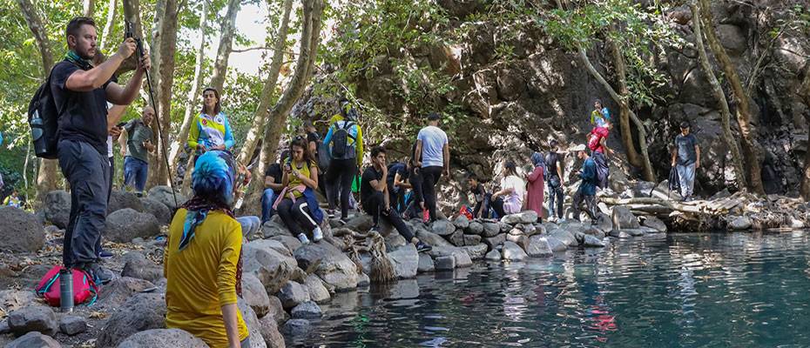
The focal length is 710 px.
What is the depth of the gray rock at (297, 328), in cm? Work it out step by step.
Edges: (282, 327), (312, 327)
True span: about 27.6 cm
Span in pixels = 312 - 282 = 30 px
Distance from the camera = focal length * true span / span in pixels = 710 * 27.6 / 30 = 653.2 cm
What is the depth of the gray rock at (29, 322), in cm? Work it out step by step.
Edges: (7, 321), (58, 320)
True span: about 32.1 cm
Span in pixels = sqrt((58 - 7)^2 + (321 - 320)^2) = 51 px
Distance from the camera = focal length * true span / span in pixels = 710 * 32.1 / 51 = 446.9 cm
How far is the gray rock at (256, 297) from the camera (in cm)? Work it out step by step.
Edges: (242, 276), (269, 311)
True span: about 36.0 cm
Span in pixels = sqrt((269 - 242)^2 + (311 - 276)^2) = 44 px
Distance from the camera = focal length * true span / span in pixels = 710 * 36.0 / 44 = 580.9 cm
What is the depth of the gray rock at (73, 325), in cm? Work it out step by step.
Edges: (59, 325), (87, 325)
True span: about 19.1 cm
Span in pixels = 87 - 59 = 28 px
Distance from the camera = focal length * true span / span in pixels = 710 * 19.1 / 28 = 484.3 cm
